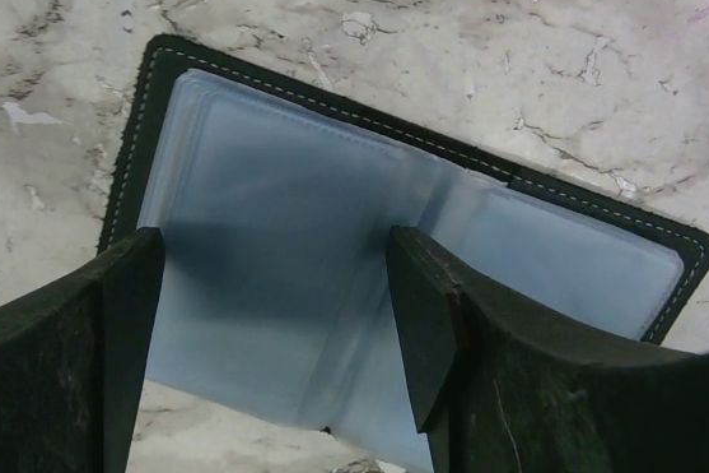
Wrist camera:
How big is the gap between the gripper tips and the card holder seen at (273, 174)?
~2 centimetres.
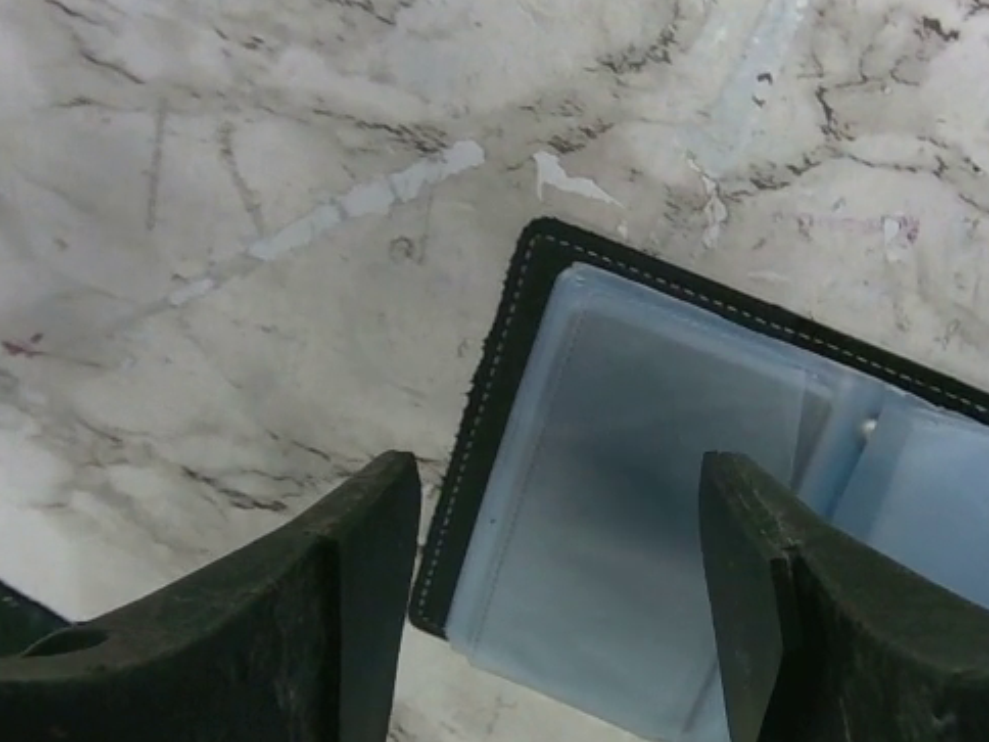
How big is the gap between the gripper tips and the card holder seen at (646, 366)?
~4 centimetres.
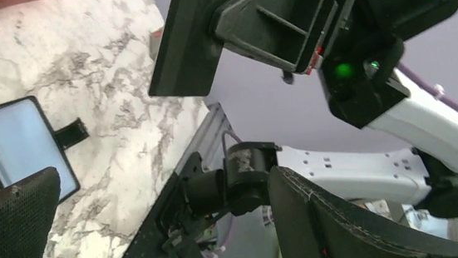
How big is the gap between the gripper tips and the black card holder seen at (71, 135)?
~24 centimetres.
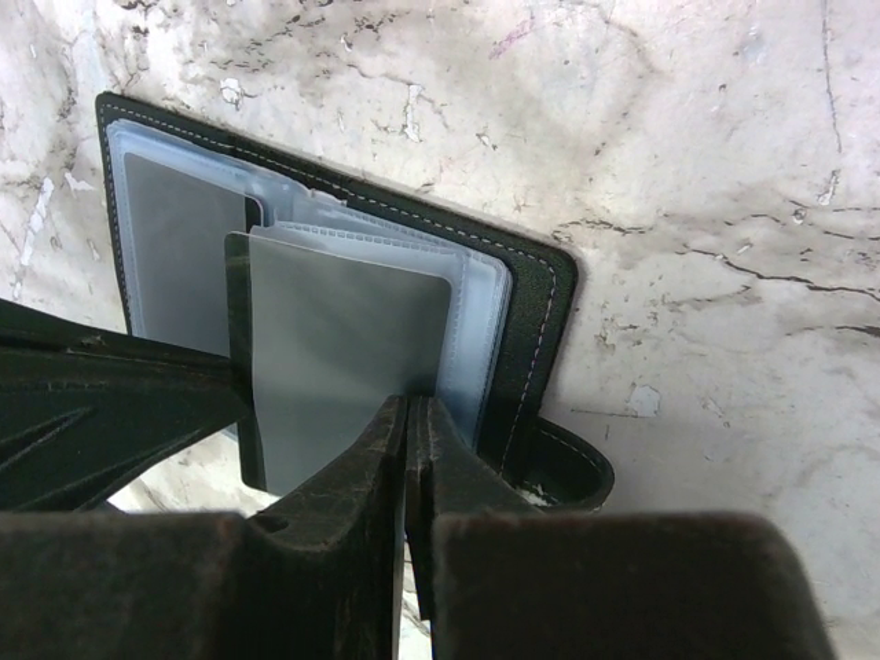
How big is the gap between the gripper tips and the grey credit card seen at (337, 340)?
~3 centimetres.
